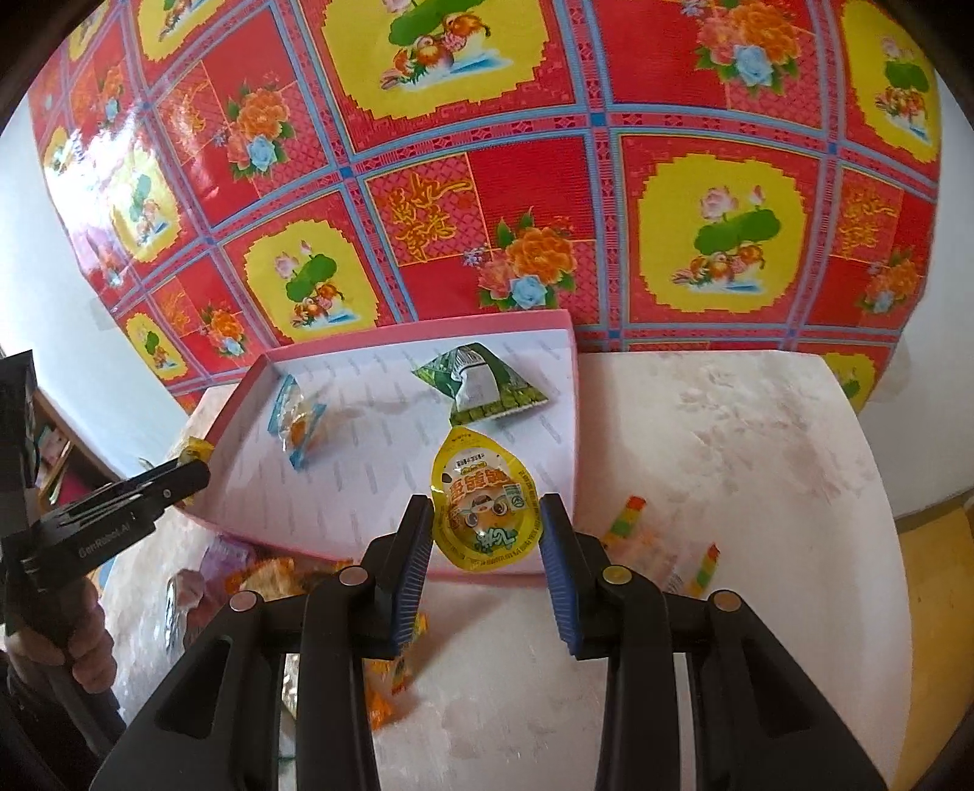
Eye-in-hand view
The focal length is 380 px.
Would the yellow jelly cup turn out narrow enough for fingers spreading to 0.5 inches? No.
The rainbow-edged packet stays where it is. Does the yellow jelly cup need to be moved left or right to reach it? right
When the sweet bag located at [297, 426] is moved to the rainbow-edged packet, does it go right or left in the photo? right
